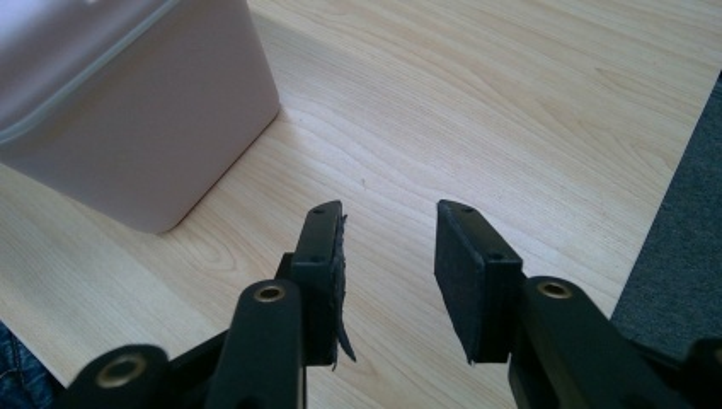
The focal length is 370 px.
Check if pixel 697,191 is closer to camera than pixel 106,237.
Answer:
no
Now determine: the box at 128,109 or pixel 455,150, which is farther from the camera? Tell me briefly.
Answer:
Of the box at 128,109 and pixel 455,150, the one with the larger depth is pixel 455,150.
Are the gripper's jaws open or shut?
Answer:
Open
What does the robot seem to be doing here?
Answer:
Moving over a table, holding nothing
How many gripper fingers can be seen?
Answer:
There are two gripper fingers in view.
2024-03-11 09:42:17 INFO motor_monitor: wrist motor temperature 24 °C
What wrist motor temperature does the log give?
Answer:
24 °C
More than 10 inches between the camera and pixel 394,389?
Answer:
no
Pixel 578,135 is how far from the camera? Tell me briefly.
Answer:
The camera sees pixel 578,135 at a depth of 11.0 inches.
